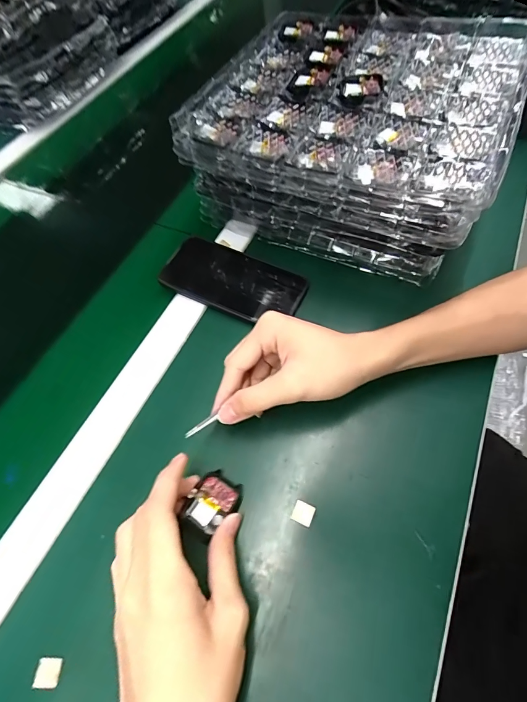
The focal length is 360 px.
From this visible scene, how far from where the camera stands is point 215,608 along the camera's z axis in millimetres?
236

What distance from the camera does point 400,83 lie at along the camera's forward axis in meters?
0.345

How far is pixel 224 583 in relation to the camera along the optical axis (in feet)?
0.820

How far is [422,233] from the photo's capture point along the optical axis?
0.305 m

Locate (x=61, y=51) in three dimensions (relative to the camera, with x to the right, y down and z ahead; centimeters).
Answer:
(-35.0, -52.1, 61.0)

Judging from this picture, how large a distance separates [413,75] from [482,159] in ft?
0.481

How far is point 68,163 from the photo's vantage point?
69.6 cm

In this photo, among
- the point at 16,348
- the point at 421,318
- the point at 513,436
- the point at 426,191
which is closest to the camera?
the point at 426,191

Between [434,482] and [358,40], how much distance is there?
0.488 meters

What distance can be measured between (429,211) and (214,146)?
20.7 centimetres

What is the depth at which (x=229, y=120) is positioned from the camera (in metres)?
0.356

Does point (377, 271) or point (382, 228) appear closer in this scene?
point (382, 228)

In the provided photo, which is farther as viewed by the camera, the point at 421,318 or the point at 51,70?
the point at 51,70

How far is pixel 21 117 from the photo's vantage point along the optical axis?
1.968ft

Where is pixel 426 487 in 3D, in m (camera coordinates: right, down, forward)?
(0.149, 0.124, 0.325)

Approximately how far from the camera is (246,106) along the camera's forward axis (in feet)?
1.210

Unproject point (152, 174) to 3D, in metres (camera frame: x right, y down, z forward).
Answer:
(-0.290, -0.466, 0.928)

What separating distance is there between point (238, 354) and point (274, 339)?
0.107 ft

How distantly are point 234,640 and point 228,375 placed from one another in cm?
17.5

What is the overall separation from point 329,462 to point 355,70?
40.7 cm

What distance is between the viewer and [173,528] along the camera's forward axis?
0.235 meters

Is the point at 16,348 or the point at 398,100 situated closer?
the point at 398,100

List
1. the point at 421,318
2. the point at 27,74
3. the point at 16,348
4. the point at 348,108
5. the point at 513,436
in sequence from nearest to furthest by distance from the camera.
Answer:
the point at 421,318 < the point at 348,108 < the point at 27,74 < the point at 513,436 < the point at 16,348
